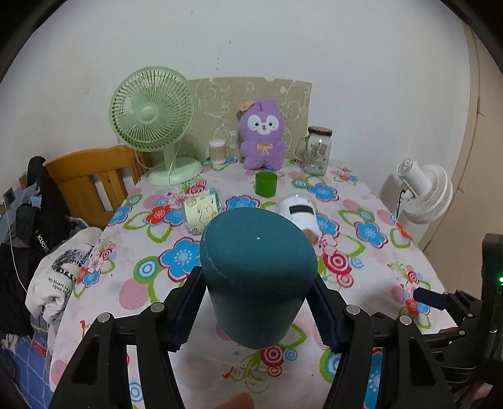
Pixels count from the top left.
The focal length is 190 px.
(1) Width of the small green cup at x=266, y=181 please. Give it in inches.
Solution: 1.9 inches
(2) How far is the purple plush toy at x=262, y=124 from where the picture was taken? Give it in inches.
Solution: 20.2 inches
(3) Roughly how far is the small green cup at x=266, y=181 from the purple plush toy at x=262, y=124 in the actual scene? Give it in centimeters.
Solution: 21.1 centimeters
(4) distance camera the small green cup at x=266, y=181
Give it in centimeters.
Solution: 42.4 centimeters
